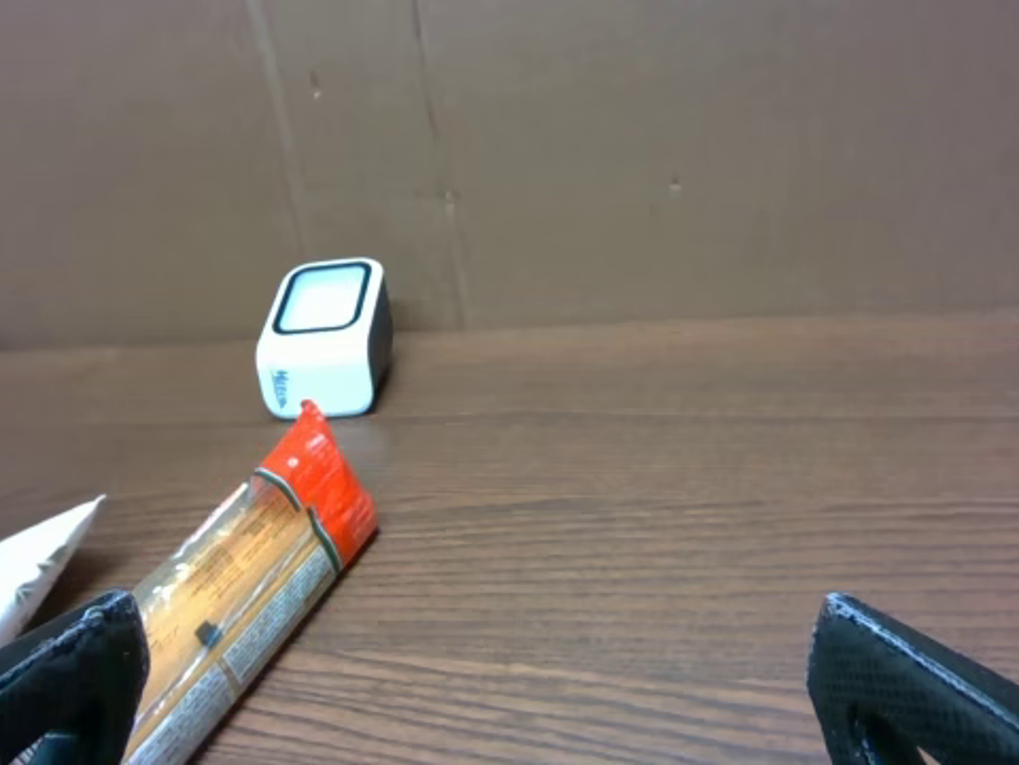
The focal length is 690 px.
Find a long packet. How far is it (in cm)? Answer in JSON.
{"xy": [228, 596], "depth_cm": 29.7}
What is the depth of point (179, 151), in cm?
65.3
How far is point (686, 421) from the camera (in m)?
0.464
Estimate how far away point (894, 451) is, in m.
0.405
